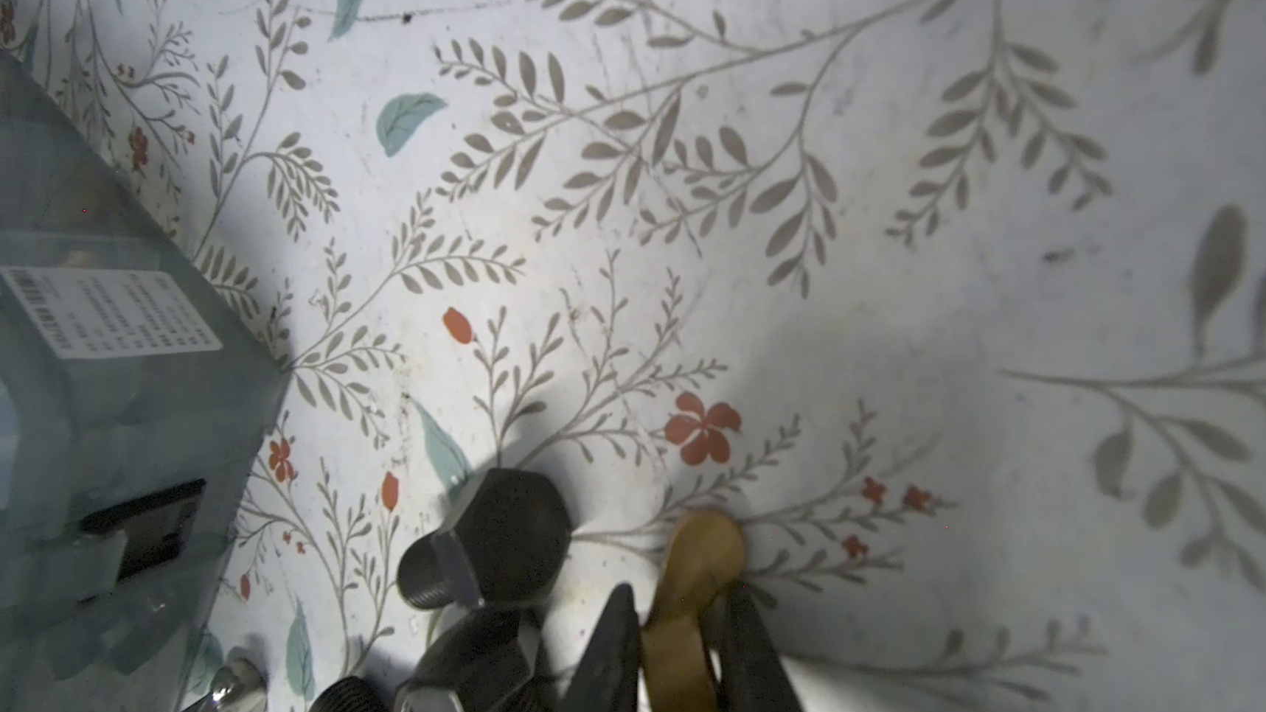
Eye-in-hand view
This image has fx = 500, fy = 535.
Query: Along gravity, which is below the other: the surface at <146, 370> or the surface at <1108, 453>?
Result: The surface at <1108, 453>.
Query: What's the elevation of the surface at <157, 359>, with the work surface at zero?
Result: 28 mm.
